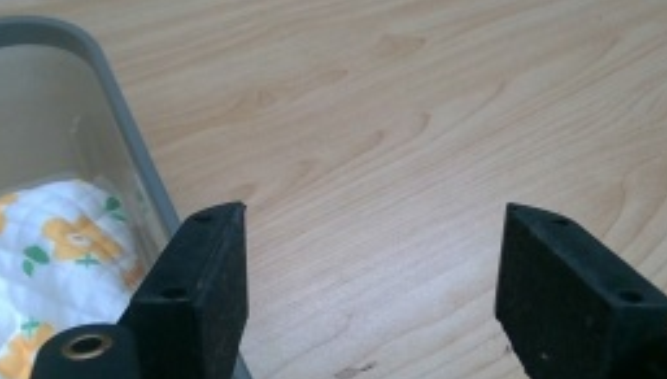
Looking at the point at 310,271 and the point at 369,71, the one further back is the point at 369,71.
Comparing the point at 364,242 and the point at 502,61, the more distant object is the point at 502,61.
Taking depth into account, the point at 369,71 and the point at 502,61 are 92 mm apart.
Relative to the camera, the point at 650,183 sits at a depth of 325 mm.
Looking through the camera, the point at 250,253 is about 274 mm away.
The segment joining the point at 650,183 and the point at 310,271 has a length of 204 mm.
